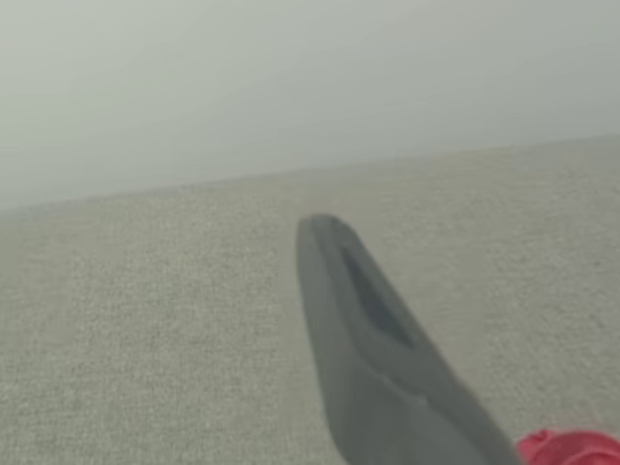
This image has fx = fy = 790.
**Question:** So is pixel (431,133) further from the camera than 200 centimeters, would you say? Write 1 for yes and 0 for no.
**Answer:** 0

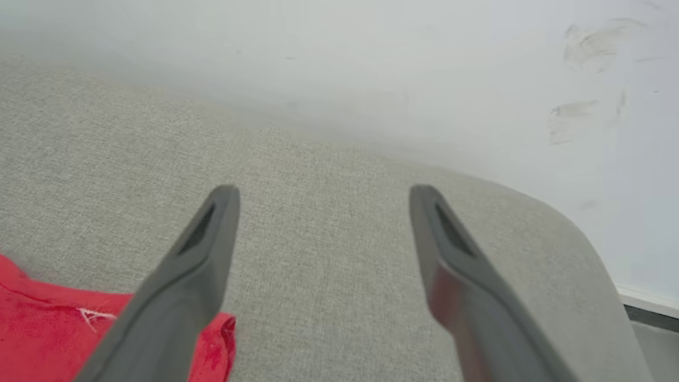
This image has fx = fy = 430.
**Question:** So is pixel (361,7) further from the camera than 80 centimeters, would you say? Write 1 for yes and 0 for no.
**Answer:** 0

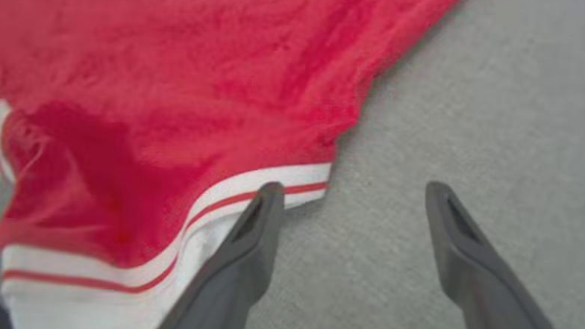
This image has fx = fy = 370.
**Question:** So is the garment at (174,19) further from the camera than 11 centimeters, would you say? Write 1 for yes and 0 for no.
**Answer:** 1

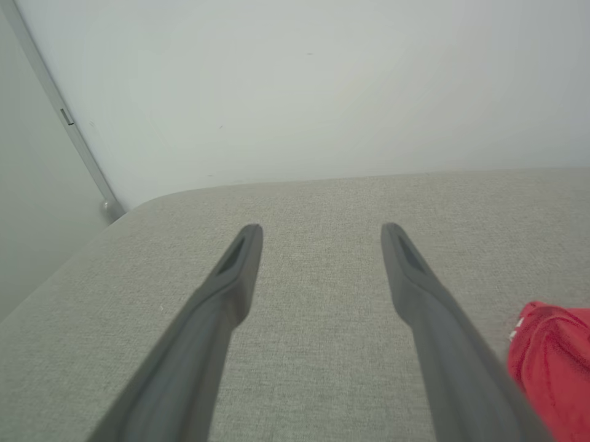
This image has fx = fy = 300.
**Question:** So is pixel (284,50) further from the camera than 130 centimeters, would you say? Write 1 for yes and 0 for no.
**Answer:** 0

